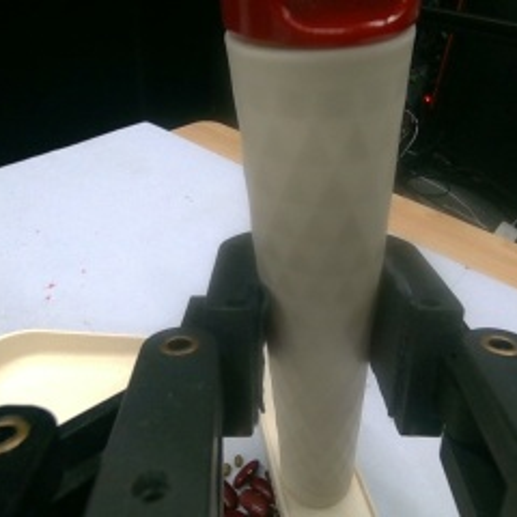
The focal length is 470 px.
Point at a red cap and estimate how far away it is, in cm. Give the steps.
Location: (276, 22)
Edges: (225, 23), (412, 23)
Apparent size = 412 - 225 = 187 px
True size ≈ 2.4 cm
Depth = focal length * true size / apparent size = 470 * 2.4 / 187 = 6.0 cm
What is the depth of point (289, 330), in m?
0.088
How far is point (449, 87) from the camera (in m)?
1.742
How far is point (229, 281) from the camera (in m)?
0.085
